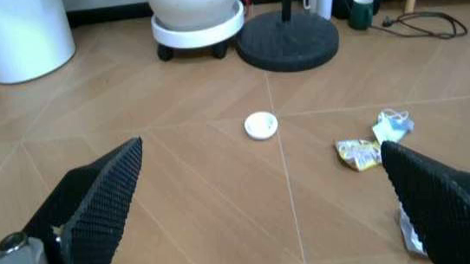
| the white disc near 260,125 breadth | 9.6cm |
